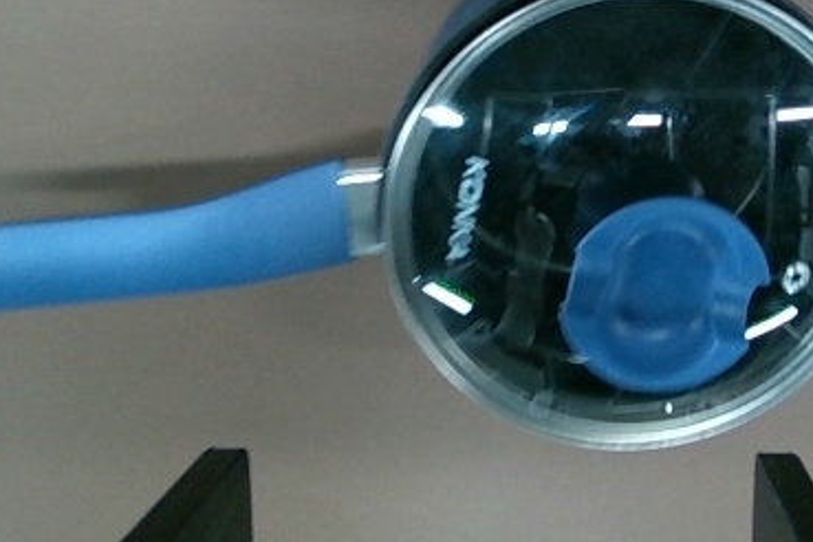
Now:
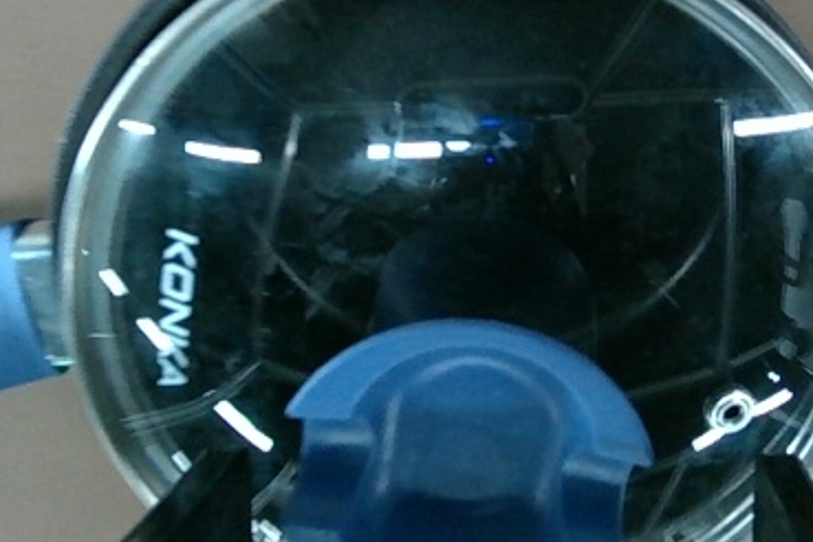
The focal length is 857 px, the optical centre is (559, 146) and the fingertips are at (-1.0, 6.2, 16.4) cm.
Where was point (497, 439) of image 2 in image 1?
[675, 275]
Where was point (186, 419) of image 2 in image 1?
[460, 280]
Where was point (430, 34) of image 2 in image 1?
[602, 46]
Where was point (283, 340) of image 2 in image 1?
[528, 230]
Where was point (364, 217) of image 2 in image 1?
[563, 162]
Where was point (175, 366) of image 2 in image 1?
[460, 245]
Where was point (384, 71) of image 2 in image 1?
[570, 70]
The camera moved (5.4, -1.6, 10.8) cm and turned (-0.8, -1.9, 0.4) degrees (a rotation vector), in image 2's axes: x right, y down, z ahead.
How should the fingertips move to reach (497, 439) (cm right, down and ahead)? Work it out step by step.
In image 1: (675, 275)
Lens distortion: small
Without the rotation = (675, 275) rotated by (0.8, 1.9, -0.4) degrees = (705, 262)
Shift in x = 705 - 497 = 208 px
Pixels from centre = 705 - 559 = 146 px
Depth = (focal length * move right - pixels from centre * move ahead) / shift = (857 * 5.4 - 146 * 10.8) / 208 = (4627.8 - 1576.8) / 208 = 3051 / 208 = 14.7 cm
Right of the camera = (x - centre x) * depth / focal length = (497 - 559) * 14.7 / 857 = -1.1 cm
Down from the camera = (y - centre y) * depth / focal length = (439 - 146) * 14.7 / 857 = 5.0 cm
Offset = (right, down, depth) - fingertips = (-1.1, 5.0, 14.7) - (-1.0, 6.2, 16.4) = (-0.1, -1.2, -1.7) cm
Between the fingers? maybe
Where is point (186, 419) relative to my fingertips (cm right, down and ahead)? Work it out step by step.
In image 1: (460, 280)
Lens distortion: small
Without the rotation = (460, 280) rotated by (0.8, 1.9, -0.4) degrees = (490, 268)
Shift in x = 490 - 186 = 304 px
Pixels from centre = 490 - 559 = -69 px
Depth = (focal length * move right - pixels from centre * move ahead) / shift = (857 * 5.4 - (-69) * 10.8) / 304 = (4627.8 - (-745.2)) / 304 = 5373 / 304 = 17.7 cm
Right of the camera = (x - centre x) * depth / focal length = (186 - 559) * 17.7 / 857 = -7.7 cm
Down from the camera = (y - centre y) * depth / focal length = (419 - 146) * 17.7 / 857 = 5.6 cm
Offset = (right, down, depth) - fingertips = (-7.7, 5.6, 17.7) - (-1.0, 6.2, 16.4) = (-6.7, -0.6, 1.3) cm
Between the fingers? no
